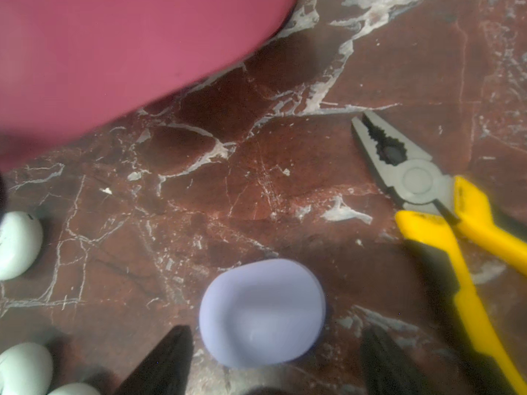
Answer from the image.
the pliers separation from fingertips - 89 millimetres
